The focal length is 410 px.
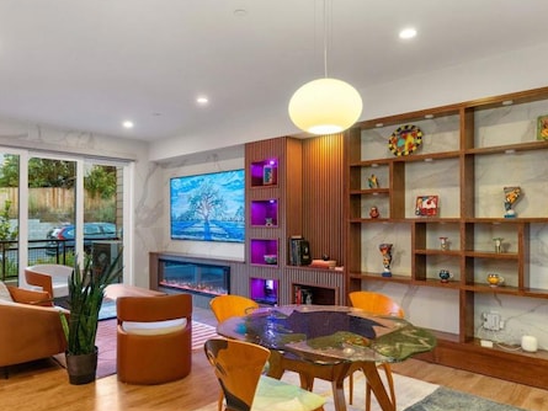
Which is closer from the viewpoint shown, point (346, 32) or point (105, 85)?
point (346, 32)

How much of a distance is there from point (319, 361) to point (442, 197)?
2.93 m

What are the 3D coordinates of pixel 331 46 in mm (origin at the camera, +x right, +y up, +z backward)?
(472, 1314, -3452)

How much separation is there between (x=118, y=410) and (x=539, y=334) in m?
3.62

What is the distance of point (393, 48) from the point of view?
11.6ft

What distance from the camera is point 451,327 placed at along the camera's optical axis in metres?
4.24

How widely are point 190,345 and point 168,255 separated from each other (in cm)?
357

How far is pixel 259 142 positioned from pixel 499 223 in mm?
3003

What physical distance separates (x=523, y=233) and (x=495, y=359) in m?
1.14

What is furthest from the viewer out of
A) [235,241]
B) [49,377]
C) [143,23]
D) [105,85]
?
[235,241]

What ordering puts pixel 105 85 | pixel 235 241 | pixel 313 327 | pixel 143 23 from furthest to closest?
pixel 235 241 > pixel 105 85 > pixel 143 23 > pixel 313 327

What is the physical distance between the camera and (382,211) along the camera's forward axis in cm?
475

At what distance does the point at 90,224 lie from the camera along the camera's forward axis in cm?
675

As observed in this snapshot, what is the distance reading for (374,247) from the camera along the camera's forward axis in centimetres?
480

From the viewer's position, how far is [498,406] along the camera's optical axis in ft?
10.2

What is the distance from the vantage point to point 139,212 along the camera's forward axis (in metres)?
7.28

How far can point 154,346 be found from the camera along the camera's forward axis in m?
3.43

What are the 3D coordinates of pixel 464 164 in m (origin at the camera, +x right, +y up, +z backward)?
(1.77, 0.38, -3.94)

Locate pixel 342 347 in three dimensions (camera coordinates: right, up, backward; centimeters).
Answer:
(34, -72, -208)

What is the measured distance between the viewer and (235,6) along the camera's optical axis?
2.79 m

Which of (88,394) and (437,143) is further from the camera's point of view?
(437,143)

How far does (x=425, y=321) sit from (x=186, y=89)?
3.59m

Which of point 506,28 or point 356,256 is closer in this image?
point 506,28
